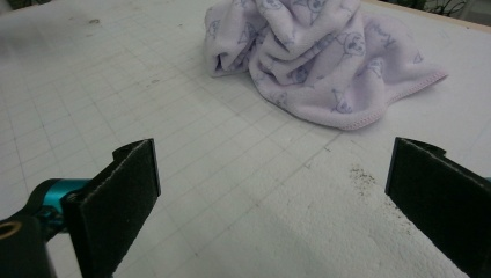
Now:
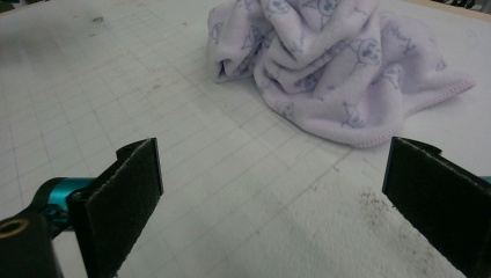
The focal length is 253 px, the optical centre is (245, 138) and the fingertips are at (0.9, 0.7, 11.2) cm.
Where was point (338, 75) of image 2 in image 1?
[327, 66]
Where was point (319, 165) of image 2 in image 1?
[311, 146]
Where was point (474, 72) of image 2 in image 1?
[447, 64]
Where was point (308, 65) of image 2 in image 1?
[300, 56]
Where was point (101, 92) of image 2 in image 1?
[100, 86]
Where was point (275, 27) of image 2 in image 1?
[268, 22]
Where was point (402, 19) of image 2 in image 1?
[382, 17]
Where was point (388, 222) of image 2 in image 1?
[375, 193]
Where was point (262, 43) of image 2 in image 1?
[256, 39]
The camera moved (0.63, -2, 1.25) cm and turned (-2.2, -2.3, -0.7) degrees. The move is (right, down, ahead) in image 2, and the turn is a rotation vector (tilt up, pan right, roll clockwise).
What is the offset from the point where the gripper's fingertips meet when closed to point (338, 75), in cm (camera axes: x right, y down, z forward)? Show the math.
In image 1: (327, 66)
Lens distortion: small
Without the rotation = (327, 66) rotated by (2.2, 2.3, 0.7) degrees = (340, 55)
Disparity in y = 55 − 75 = -20 px
Pixels from centre = 55 − 138 = -83 px
Depth = (focal length × move down − pixels from centre × move ahead) / disparity = (253 × (-2) − (-83) × 1.25) / (-20) = (-506 − (-103.75)) / (-20) = -402.25 / (-20) = 20.1 cm
Right of the camera = (x − centre x) × depth / focal length = (338 − 245) × 20.1 / 253 = 7.4 cm
Down from the camera = (y − centre y) × depth / focal length = (75 − 138) × 20.1 / 253 = -5.0 cm
From the fingertips = (right, down, depth) − fingertips = (7.4, -5.0, 20.1) − (0.9, 0.7, 11.2) = (6.5, -5.7, 8.9) cm
Between the fingers? no
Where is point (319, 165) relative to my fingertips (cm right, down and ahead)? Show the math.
In image 1: (311, 146)
Lens distortion: small
Without the rotation = (311, 146) rotated by (2.2, 2.3, 0.7) degrees = (322, 137)
Disparity in y = 137 − 165 = -28 px
Pixels from centre = 137 − 138 = -1 px
Depth = (focal length × move down − pixels from centre × move ahead) / disparity = (253 × (-2) − (-1) × 1.25) / (-28) = (-506 − (-1.25)) / (-28) = -504.75 / (-28) = 18.0 cm
Right of the camera = (x − centre x) × depth / focal length = (319 − 245) × 18.0 / 253 = 5.3 cm
Down from the camera = (y − centre y) × depth / focal length = (165 − 138) × 18.0 / 253 = 1.9 cm
From the fingertips = (right, down, depth) − fingertips = (5.3, 1.9, 18.0) − (0.9, 0.7, 11.2) = (4.4, 1.2, 6.8) cm
Between the fingers? no
